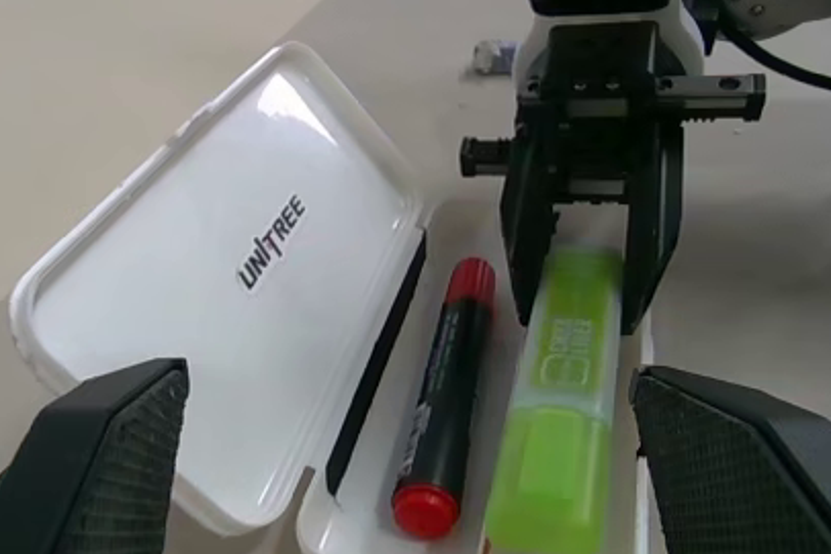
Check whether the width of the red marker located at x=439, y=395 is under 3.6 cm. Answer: Yes
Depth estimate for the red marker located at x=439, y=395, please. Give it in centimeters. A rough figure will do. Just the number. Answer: 25
